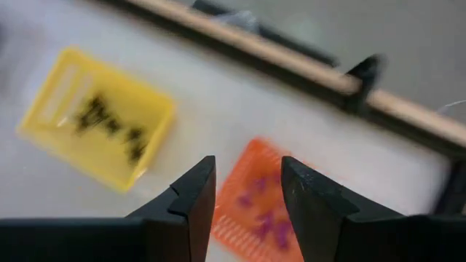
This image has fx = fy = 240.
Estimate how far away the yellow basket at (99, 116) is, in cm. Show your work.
True span ≈ 16.1 cm
Edge pixels: (43, 86), (155, 151)
Span in the image = √((155 − 43)² + (151 − 86)²) = 129 px
Depth = focal length × true span / span in the image = 240 × 16.1 / 129 = 30.0 cm
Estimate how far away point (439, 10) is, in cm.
106.3
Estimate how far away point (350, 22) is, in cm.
109.6
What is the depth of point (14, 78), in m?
0.339
